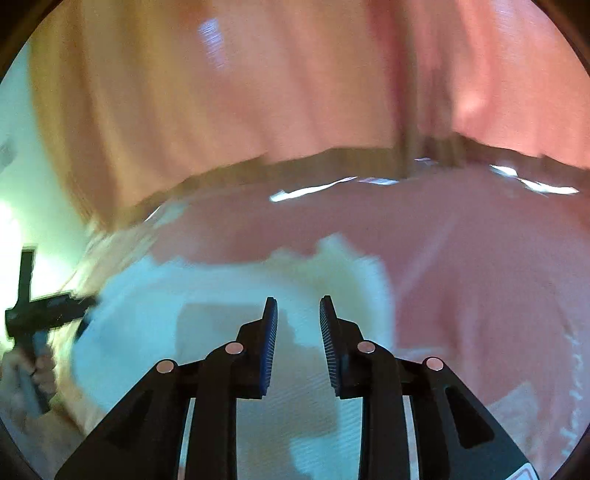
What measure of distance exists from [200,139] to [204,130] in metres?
0.025

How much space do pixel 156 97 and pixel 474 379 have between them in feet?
2.298

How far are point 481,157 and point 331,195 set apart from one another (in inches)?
15.91

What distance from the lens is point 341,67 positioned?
29.9 cm

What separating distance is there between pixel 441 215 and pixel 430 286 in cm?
13.6

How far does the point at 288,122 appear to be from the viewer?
379mm

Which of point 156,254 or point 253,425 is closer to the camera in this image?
point 253,425

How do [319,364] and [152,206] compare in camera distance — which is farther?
[152,206]

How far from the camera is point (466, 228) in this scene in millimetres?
242

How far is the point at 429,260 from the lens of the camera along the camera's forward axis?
0.224 metres

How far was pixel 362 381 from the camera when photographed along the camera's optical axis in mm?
65

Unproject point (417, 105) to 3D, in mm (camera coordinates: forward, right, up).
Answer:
(334, 232, 281)

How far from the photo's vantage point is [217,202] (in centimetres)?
51.2

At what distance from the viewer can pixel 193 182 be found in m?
0.552

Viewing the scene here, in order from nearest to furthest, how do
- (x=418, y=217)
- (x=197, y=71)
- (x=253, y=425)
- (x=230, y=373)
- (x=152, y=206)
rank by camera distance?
(x=230, y=373) → (x=253, y=425) → (x=418, y=217) → (x=197, y=71) → (x=152, y=206)

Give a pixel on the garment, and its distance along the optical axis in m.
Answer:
(207, 332), 0.219 m

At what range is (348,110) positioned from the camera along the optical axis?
1.176ft

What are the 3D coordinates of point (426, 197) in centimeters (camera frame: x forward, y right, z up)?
(31.9, 20.6, 8.4)
